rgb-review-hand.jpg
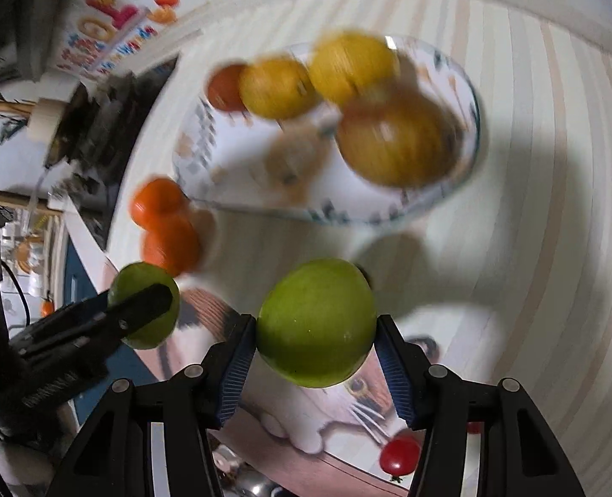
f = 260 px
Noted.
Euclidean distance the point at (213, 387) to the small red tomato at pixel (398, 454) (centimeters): 14.0
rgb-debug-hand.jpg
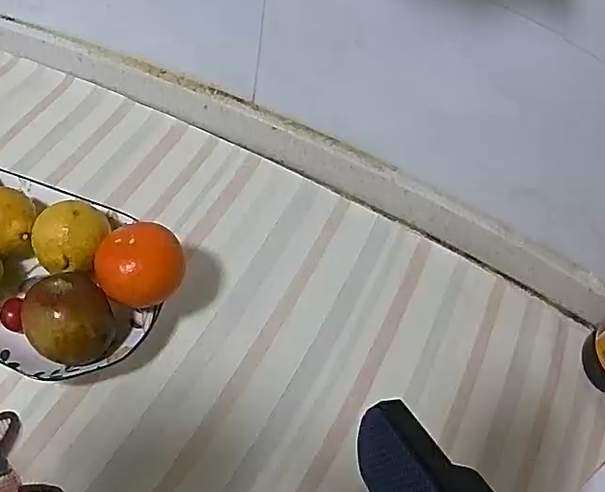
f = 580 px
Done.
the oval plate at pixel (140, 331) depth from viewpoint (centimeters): 40.8
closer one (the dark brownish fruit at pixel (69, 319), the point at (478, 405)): dark brownish fruit at pixel (69, 319)
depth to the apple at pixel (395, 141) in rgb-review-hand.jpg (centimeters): 10.9
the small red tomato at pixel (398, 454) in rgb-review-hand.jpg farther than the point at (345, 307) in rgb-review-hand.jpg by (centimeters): 2.9
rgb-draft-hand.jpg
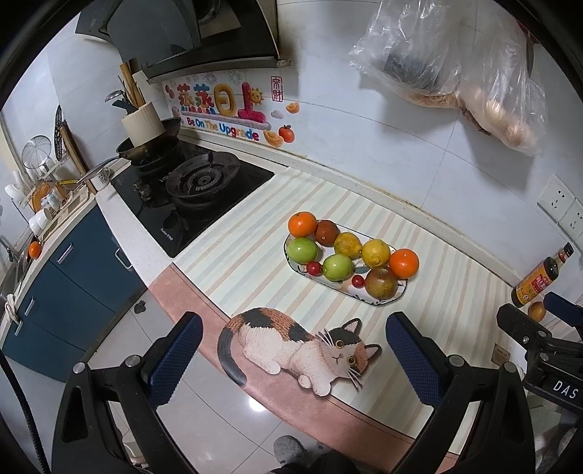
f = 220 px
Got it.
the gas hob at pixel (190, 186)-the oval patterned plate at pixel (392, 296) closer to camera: oval patterned plate
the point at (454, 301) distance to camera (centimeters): 41.3
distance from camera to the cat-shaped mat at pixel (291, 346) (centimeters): 38.3
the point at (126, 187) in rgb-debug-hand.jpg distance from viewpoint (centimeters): 50.9
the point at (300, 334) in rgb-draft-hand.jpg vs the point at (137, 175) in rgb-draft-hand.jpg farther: point at (137, 175) in rgb-draft-hand.jpg
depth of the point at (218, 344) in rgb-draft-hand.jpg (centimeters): 38.4
